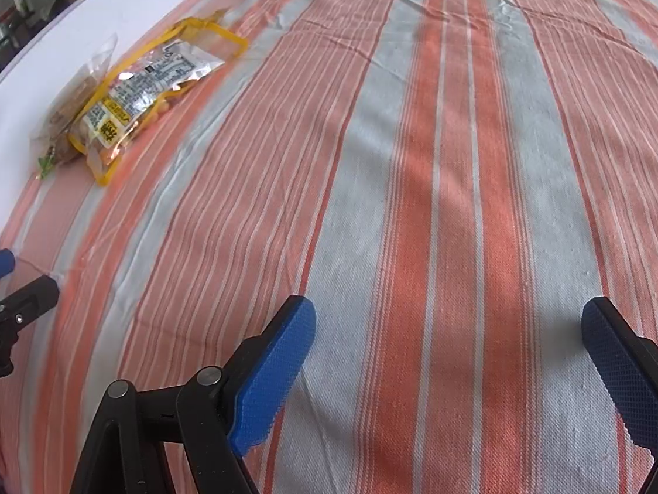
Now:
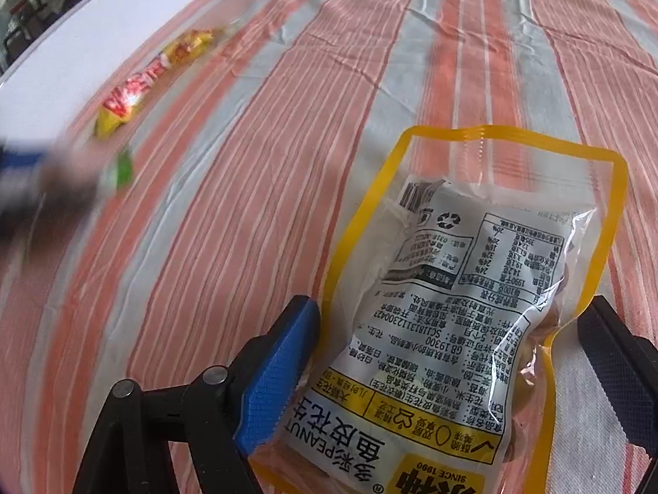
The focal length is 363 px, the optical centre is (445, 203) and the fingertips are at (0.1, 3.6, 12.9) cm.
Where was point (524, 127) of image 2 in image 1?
[502, 88]
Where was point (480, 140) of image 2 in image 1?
[464, 100]
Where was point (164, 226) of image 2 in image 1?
[173, 186]
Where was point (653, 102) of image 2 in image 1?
[622, 68]
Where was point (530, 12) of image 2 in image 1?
out of view
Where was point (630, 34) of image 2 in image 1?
[603, 13]
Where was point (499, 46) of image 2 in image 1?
[480, 24]
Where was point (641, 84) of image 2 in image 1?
[611, 54]
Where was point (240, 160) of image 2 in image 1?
[245, 127]
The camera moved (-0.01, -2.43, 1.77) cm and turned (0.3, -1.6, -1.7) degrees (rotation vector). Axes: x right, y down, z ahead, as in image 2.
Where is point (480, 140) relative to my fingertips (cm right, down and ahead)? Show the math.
Match in image 1: (464, 100)
Lens distortion: too large to triangulate
Depth by eye ≈ 17.2 cm
Right of the camera = (x - centre x) * depth / focal length = (480 - 445) * 17.2 / 363 = 1.7 cm
Down from the camera = (y - centre y) * depth / focal length = (140 - 203) * 17.2 / 363 = -3.0 cm
Offset = (right, down, depth) - fingertips = (1.7, -3.0, 17.2) - (0.1, 3.6, 12.9) = (1.6, -6.6, 4.3) cm
Is that point where the fingertips would close? no
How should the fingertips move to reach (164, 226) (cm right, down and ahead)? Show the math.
Match in image 1: (173, 186)
Lens distortion: too large to triangulate
Depth by eye ≈ 14.4 cm
Right of the camera ≈ -14.3 cm
Down from the camera ≈ 1.2 cm
Offset = (right, down, depth) - fingertips = (-14.3, 1.2, 14.4) - (0.1, 3.6, 12.9) = (-14.4, -2.4, 1.5) cm
Is that point where the fingertips would close? no
